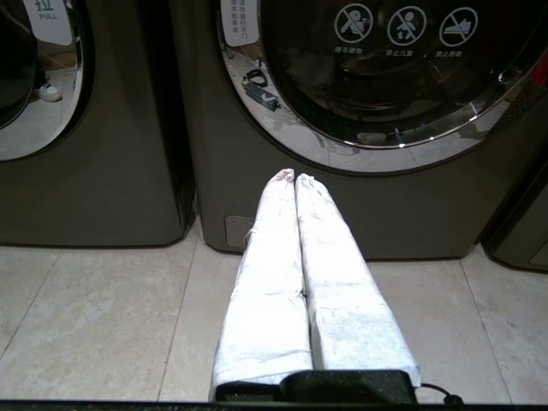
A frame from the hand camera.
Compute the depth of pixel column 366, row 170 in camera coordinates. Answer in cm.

69.9 centimeters

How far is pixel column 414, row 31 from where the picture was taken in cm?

54.2 centimeters

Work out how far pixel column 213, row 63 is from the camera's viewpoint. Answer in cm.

57.3 centimeters

